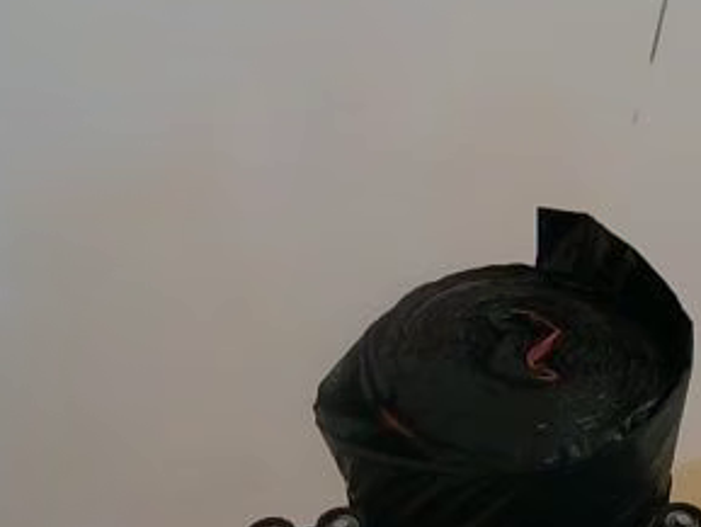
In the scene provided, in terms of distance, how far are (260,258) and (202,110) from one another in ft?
0.186

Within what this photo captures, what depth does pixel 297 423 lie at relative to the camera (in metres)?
0.370

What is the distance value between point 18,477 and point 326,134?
15.0 centimetres

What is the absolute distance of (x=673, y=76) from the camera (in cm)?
40.0

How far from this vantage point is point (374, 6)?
324 mm

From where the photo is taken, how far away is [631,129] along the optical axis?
1.306ft

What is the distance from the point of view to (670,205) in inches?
16.71

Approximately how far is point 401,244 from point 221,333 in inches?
2.97

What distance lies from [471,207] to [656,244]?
107 mm

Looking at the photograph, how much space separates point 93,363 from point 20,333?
0.025 meters

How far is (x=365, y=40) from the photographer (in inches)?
12.89

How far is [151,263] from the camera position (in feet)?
1.056

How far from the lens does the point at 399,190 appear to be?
1.168 feet

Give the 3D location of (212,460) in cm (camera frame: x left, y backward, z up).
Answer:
(5.0, -35.3, -7.2)

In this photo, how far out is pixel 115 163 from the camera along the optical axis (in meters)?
0.305

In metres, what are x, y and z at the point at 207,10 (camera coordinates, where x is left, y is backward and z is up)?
(0.041, -0.299, 0.074)

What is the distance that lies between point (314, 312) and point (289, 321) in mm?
10

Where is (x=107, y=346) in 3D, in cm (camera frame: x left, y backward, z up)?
(7.8, -32.1, -2.7)
